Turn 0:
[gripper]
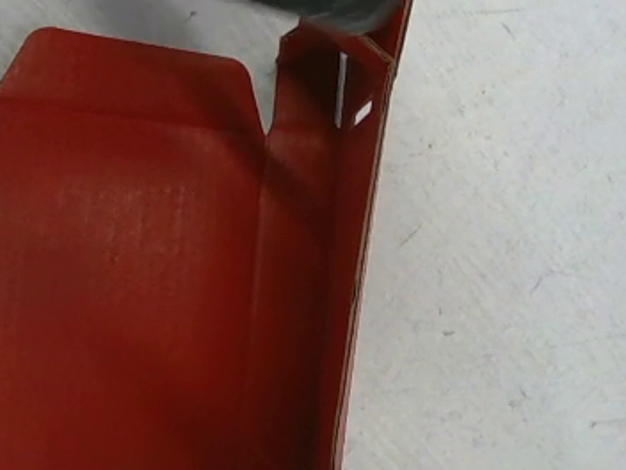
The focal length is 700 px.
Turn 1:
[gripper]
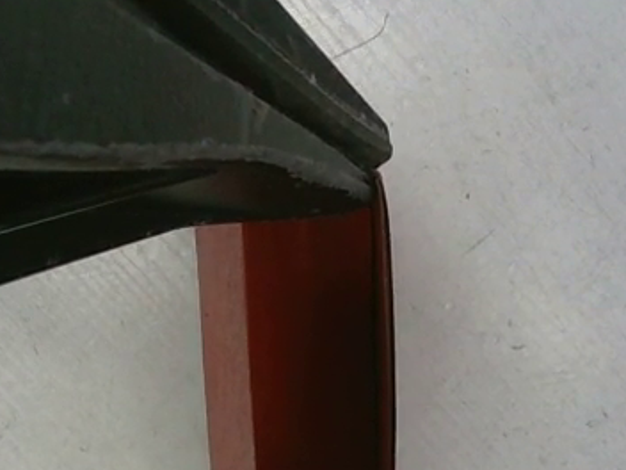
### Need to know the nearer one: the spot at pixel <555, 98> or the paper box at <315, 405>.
the paper box at <315, 405>

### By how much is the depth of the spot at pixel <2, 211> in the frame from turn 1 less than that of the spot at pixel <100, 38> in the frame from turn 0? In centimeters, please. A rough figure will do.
12 centimetres

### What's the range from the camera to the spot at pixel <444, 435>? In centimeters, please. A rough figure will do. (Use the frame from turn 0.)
23 centimetres

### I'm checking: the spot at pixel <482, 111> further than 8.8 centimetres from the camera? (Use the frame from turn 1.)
yes

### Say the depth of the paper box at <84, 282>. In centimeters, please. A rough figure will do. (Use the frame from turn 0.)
20 centimetres

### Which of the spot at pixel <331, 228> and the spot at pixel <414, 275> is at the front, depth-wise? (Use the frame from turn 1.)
the spot at pixel <331, 228>

